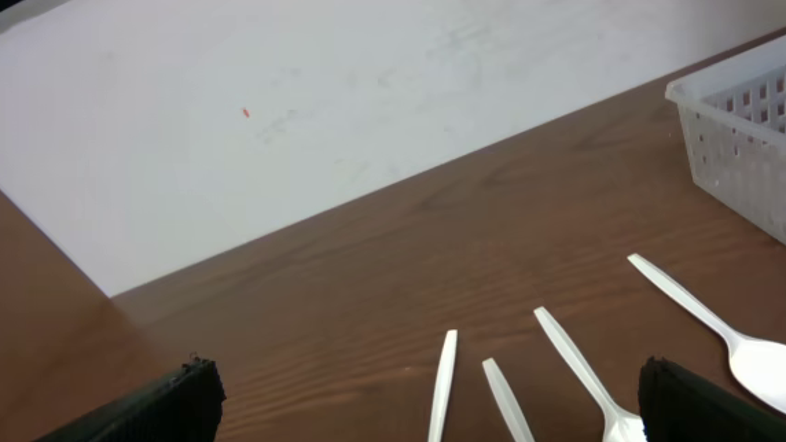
(1) Does aligning the hand with the white perforated basket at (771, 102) involve moving right?
Solution: yes
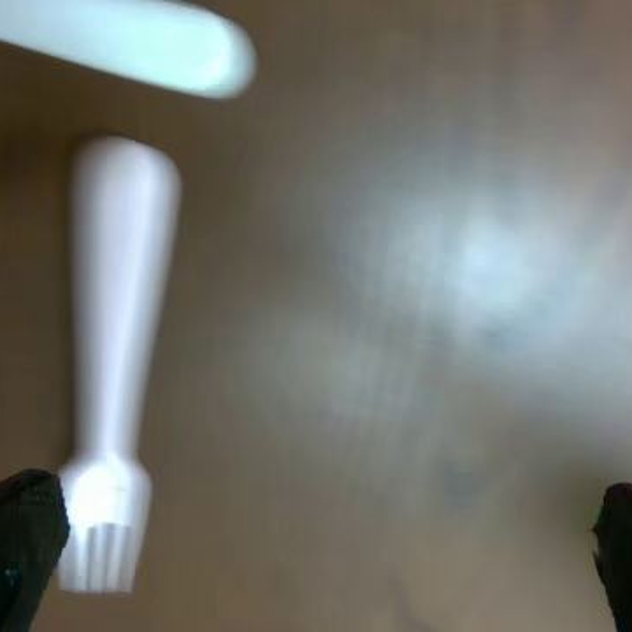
(2) Does aligning the hand with the white plastic utensil at (127, 178) involve moving right?
Solution: no
